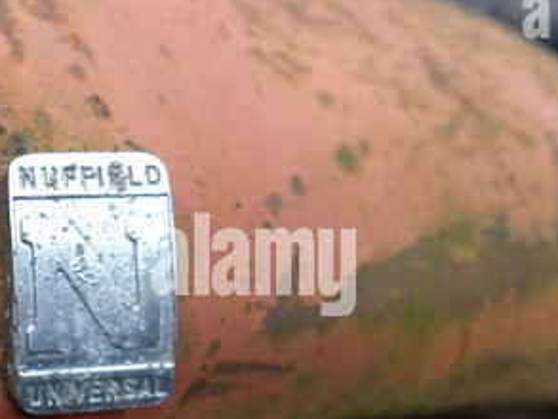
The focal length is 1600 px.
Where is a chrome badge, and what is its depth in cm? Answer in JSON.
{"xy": [90, 282], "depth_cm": 50.6}
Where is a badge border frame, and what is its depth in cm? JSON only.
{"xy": [14, 309], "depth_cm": 49.9}
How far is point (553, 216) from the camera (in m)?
0.627
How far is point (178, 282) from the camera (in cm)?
52.9
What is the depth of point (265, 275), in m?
0.548
